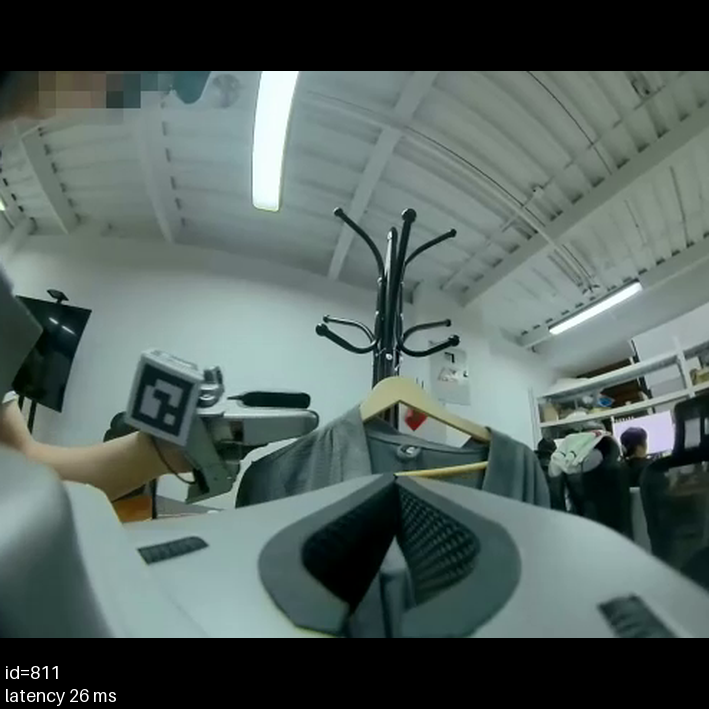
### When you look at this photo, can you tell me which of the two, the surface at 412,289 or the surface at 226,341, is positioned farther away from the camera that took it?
The surface at 412,289

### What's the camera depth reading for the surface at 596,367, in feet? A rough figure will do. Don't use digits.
Eight feet

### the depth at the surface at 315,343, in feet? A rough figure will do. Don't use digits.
Six feet

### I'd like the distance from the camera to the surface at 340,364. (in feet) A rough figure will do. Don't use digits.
Six feet

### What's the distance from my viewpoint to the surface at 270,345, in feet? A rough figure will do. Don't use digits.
Six feet

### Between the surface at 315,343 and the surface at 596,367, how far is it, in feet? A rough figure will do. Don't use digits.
Fifteen feet

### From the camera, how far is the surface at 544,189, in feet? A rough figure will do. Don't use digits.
Three feet

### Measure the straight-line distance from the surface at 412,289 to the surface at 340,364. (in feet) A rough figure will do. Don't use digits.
Four feet

